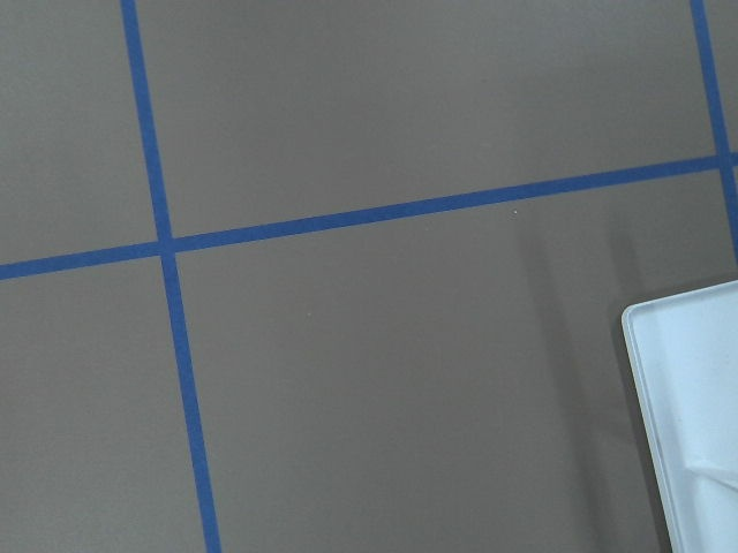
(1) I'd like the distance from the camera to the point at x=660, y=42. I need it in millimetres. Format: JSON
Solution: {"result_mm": 385}
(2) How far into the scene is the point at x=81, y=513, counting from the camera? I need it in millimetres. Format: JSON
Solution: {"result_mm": 361}
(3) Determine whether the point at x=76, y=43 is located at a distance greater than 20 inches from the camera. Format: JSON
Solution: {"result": false}
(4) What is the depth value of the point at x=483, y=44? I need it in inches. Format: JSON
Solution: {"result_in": 15.0}
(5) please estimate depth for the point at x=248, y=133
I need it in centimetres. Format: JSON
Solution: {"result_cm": 37.2}
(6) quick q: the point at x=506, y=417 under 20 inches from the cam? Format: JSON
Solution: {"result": true}
